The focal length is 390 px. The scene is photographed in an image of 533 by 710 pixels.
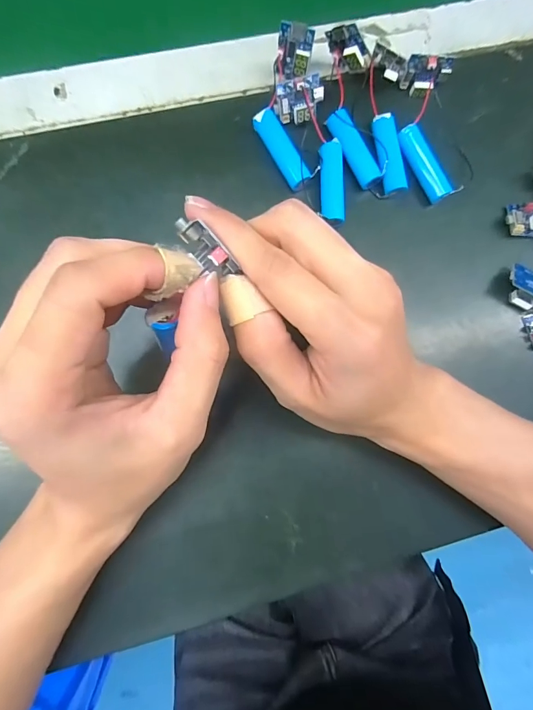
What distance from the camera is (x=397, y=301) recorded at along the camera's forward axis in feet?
0.493

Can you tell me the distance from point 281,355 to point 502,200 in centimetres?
21.6

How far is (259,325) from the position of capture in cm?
14.7

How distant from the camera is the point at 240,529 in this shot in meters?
0.226

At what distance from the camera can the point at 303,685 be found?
34.8cm

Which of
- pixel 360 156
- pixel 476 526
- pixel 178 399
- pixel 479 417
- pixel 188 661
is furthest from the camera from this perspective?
pixel 188 661

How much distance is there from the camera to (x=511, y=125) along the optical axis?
271 mm

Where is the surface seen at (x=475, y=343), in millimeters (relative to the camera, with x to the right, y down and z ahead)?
(133, -8, 251)

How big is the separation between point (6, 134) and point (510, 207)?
32.4 centimetres

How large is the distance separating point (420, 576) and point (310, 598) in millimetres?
122

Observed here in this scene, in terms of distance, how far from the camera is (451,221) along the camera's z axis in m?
0.254

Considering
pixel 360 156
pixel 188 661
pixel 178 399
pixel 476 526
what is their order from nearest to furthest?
1. pixel 178 399
2. pixel 476 526
3. pixel 360 156
4. pixel 188 661

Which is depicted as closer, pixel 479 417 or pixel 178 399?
pixel 178 399

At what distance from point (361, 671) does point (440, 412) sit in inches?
12.02

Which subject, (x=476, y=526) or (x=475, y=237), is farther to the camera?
(x=475, y=237)

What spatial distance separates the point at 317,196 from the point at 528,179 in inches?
5.82

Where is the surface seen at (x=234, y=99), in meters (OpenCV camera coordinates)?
(-0.021, -0.166, 0.254)

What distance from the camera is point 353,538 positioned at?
233mm

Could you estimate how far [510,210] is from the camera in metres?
0.259

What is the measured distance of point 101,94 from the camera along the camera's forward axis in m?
0.249

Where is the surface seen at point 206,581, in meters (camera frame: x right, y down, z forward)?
(-0.034, 0.129, 0.223)

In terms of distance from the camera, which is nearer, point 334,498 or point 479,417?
point 479,417

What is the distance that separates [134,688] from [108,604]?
1016 mm
